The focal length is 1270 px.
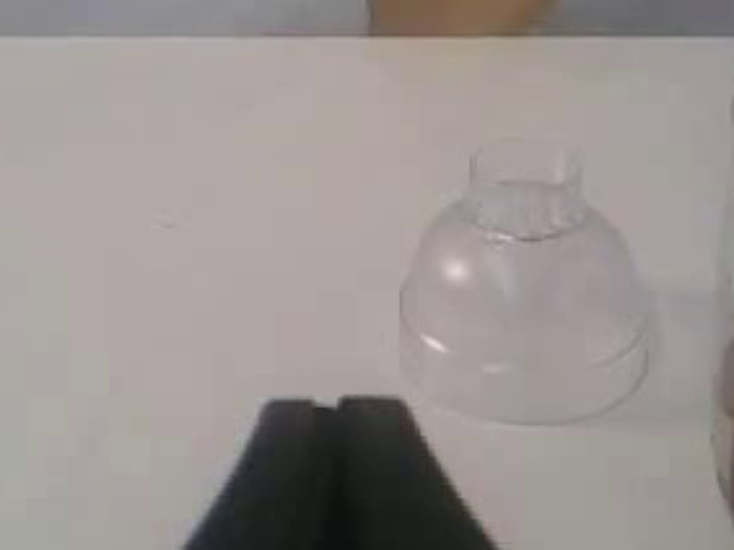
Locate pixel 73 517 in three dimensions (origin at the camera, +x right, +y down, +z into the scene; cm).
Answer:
(-7.5, 6.1, 33.3)

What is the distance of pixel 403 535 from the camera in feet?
0.302

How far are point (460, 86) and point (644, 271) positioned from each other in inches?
6.12

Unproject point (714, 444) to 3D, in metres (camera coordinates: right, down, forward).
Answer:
(0.091, 0.044, 0.350)

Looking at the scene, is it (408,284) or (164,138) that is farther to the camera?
(164,138)

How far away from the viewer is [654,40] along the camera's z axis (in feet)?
1.921

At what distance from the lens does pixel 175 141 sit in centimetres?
50.8

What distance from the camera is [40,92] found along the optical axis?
552mm

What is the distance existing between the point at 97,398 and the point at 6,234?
10.6cm

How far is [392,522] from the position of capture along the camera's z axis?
0.307ft

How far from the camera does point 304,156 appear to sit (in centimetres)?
49.5

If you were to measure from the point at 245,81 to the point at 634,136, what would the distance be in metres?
0.170

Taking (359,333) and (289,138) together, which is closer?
(359,333)

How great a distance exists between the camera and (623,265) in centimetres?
37.6

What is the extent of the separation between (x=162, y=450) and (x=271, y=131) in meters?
0.193

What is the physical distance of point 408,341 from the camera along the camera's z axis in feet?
1.253

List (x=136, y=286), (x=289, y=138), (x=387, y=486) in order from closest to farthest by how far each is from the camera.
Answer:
(x=387, y=486), (x=136, y=286), (x=289, y=138)

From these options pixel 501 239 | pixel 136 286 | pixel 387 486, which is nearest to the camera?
pixel 387 486

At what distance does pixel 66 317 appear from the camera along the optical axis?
406mm

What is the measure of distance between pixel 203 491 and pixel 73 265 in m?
0.123

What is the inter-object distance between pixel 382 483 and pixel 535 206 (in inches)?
10.81

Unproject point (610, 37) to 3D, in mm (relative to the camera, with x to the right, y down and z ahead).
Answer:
(117, -114, 611)
